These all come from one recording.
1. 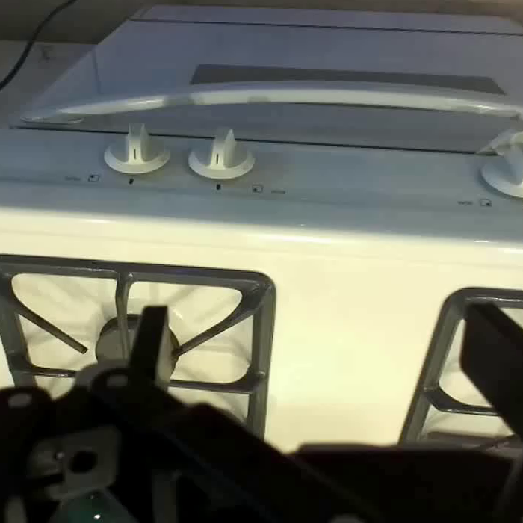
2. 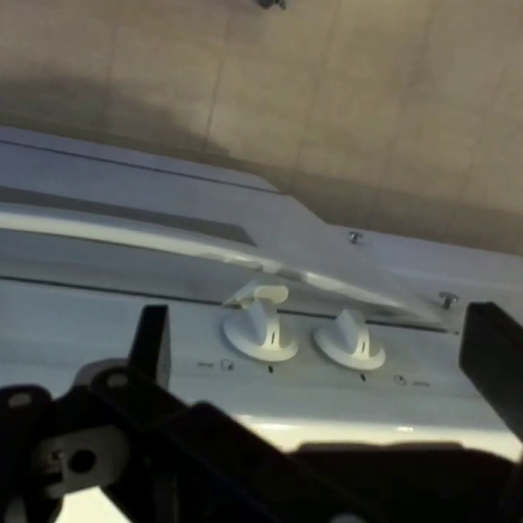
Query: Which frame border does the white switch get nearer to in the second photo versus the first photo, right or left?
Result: right
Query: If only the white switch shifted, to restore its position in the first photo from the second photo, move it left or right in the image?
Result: left
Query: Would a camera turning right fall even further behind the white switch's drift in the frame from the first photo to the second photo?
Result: no
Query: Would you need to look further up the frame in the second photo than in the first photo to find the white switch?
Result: no
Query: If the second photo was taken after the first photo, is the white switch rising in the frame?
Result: no
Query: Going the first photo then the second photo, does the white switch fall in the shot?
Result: yes
